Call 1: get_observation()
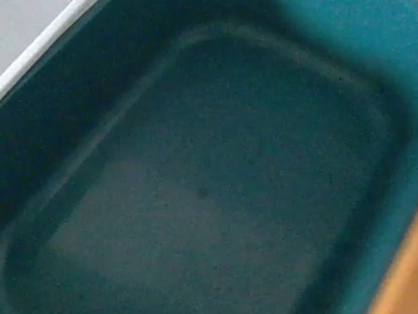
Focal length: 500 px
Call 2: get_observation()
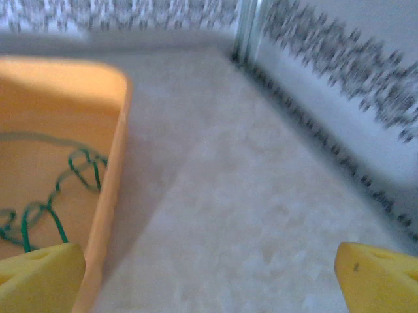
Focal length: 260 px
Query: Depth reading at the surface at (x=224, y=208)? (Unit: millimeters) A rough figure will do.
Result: approx. 231 mm
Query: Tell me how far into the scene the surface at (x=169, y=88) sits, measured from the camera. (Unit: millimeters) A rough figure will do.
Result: approx. 362 mm
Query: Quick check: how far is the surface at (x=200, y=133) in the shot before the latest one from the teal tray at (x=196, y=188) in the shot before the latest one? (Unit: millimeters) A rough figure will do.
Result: approx. 34 mm
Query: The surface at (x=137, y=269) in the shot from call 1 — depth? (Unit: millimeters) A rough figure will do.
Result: approx. 233 mm
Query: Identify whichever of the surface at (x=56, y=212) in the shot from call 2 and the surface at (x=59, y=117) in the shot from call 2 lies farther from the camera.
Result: the surface at (x=59, y=117) in the shot from call 2
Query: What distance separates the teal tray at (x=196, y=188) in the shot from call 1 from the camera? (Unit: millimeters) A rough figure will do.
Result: approx. 256 mm
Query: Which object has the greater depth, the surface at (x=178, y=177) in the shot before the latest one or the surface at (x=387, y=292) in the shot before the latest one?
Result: the surface at (x=178, y=177) in the shot before the latest one
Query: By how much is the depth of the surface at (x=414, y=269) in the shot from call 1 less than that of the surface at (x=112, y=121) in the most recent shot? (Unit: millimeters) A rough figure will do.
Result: 46 mm
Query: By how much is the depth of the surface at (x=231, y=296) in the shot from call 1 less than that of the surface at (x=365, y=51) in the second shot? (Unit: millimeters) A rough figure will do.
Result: 67 mm
